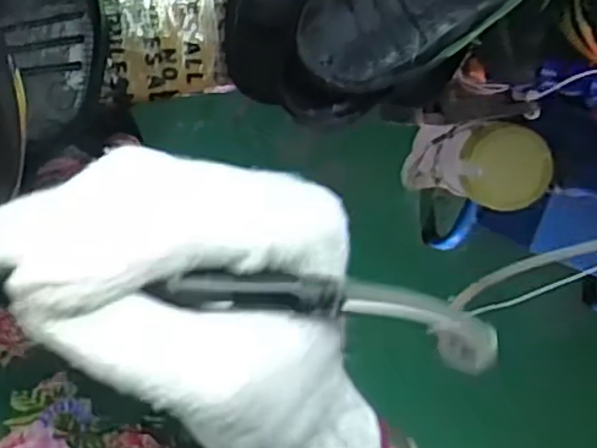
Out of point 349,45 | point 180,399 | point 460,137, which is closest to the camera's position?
point 180,399

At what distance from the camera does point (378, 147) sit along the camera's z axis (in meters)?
1.344

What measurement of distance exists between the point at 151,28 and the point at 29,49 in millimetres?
102

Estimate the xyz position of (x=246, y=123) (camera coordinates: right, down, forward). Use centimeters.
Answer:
(-9.6, -18.3, 127.5)

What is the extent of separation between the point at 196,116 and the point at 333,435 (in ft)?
3.593

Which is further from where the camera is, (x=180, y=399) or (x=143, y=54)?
(x=143, y=54)

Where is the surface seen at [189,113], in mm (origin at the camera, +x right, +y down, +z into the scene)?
(-204, -205, 1292)

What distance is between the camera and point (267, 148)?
4.178 feet

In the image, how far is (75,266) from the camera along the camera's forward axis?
0.588 feet

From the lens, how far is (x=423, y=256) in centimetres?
146.0

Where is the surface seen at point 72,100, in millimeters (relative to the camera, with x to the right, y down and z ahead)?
(-157, -85, 470)

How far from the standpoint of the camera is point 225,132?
129.0 centimetres

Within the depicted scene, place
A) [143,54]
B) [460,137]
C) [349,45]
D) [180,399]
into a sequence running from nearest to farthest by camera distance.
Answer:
[180,399] → [349,45] → [143,54] → [460,137]

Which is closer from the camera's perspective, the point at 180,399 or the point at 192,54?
the point at 180,399

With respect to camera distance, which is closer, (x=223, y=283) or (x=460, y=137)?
(x=223, y=283)

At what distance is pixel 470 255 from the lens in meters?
1.350

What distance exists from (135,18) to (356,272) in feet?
3.098

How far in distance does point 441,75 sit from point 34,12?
29.4 centimetres

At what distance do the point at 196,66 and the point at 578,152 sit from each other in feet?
2.549

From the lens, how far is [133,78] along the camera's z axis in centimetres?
53.0

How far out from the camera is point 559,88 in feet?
1.802

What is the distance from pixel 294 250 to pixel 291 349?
0.095ft

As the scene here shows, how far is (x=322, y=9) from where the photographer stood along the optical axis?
429 mm
